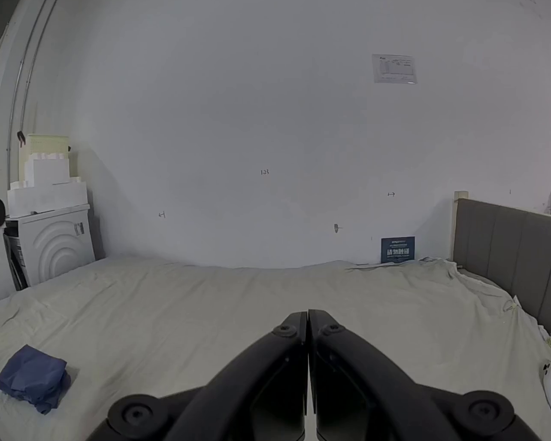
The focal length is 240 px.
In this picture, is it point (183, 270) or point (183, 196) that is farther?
point (183, 196)

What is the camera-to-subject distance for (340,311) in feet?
2.316

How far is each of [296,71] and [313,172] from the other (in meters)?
0.527

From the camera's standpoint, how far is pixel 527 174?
2.812ft

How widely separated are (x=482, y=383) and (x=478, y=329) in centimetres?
19.2

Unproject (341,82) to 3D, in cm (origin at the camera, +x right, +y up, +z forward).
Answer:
(30.4, 67.4, 103.0)

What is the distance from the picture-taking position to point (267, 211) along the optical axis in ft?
3.987

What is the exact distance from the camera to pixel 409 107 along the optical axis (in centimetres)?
97.8

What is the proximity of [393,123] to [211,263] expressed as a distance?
3.933 feet

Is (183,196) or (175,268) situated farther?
(183,196)

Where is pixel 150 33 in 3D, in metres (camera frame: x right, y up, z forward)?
(-0.900, 1.216, 1.198)

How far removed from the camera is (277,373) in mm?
69

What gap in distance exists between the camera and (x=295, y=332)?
0.086 metres

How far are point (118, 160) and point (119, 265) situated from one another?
2.181 feet

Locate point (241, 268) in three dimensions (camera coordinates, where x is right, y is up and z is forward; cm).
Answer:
(-16.9, -23.5, 119.3)

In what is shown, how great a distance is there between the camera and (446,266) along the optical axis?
850 millimetres

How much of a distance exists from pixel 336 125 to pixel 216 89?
666 millimetres

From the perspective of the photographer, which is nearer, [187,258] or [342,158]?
[342,158]

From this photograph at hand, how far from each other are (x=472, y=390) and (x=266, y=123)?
1.257 metres

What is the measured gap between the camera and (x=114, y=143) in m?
1.375

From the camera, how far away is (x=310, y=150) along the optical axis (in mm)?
1121
